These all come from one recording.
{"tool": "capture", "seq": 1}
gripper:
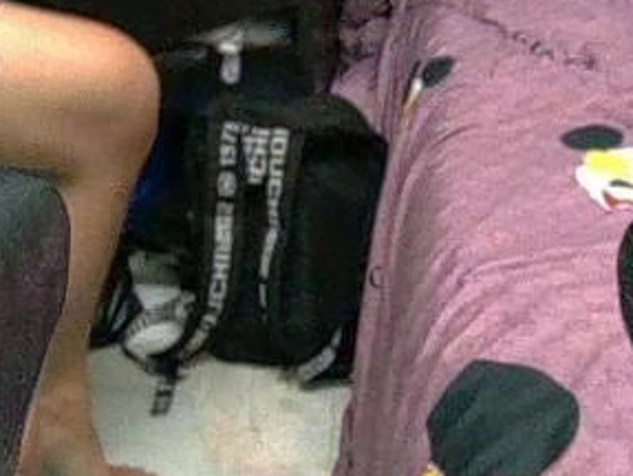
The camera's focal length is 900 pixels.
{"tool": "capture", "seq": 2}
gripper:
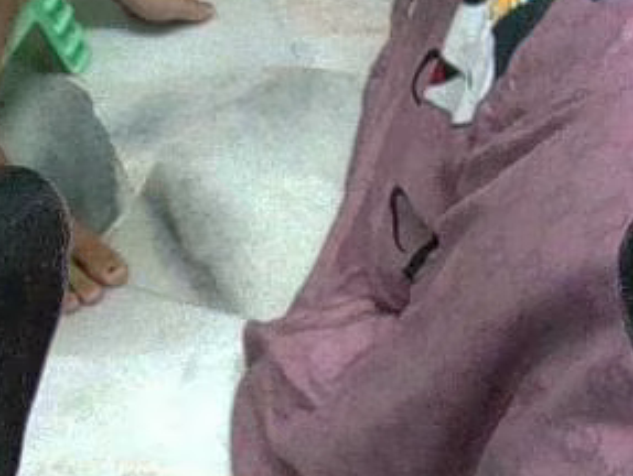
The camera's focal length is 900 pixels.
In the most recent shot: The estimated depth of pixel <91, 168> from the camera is 0.865 meters.
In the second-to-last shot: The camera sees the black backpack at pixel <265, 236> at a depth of 1.135 meters.
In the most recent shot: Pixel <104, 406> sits 0.732 meters from the camera.
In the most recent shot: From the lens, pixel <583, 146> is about 0.292 meters away.
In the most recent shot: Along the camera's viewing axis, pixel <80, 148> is 0.880 meters out.
